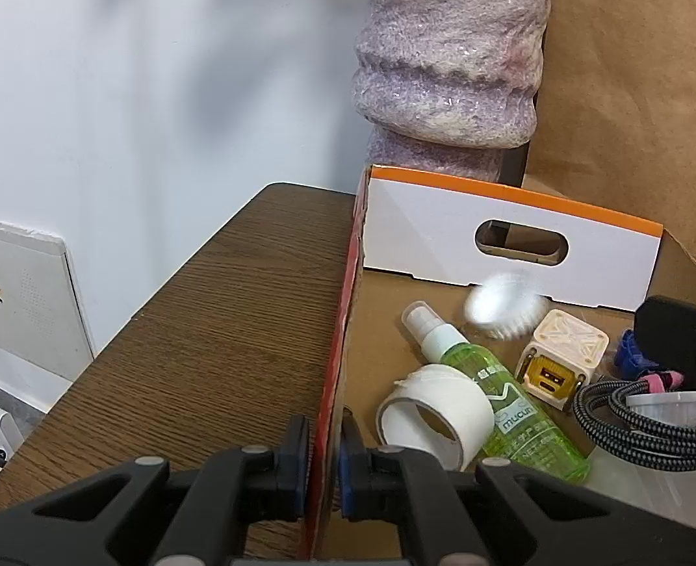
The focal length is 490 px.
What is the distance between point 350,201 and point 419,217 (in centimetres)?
13.0

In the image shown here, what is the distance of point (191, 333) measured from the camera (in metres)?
0.267

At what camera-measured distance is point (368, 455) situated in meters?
0.099

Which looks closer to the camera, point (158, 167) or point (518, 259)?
point (518, 259)

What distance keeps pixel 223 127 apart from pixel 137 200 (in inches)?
6.38

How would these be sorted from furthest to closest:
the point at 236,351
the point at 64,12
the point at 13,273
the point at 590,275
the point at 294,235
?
the point at 13,273 → the point at 64,12 → the point at 294,235 → the point at 590,275 → the point at 236,351

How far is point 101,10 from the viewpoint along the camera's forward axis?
426 mm

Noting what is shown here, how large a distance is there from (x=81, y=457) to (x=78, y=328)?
61.0 centimetres

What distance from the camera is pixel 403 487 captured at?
8.5 centimetres

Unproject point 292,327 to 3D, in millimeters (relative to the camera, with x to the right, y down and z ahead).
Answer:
(-32, 26, 283)

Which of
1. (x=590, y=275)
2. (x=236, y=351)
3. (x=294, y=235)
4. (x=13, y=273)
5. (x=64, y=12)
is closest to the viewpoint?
(x=236, y=351)

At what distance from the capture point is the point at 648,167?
30.9 centimetres

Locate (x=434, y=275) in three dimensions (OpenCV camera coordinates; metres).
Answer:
(0.058, -0.005, 0.325)

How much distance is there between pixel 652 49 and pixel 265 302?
333 mm

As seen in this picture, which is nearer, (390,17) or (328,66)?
(390,17)

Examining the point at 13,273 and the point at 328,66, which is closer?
the point at 328,66

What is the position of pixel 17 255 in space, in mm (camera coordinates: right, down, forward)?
(-540, -52, 663)

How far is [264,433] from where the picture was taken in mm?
218

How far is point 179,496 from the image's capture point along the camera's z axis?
8.3 centimetres

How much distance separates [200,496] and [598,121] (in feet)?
1.176

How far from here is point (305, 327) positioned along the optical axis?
28.4 cm

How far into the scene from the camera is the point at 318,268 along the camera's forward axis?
1.106 ft

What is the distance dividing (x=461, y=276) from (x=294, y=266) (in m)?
0.114
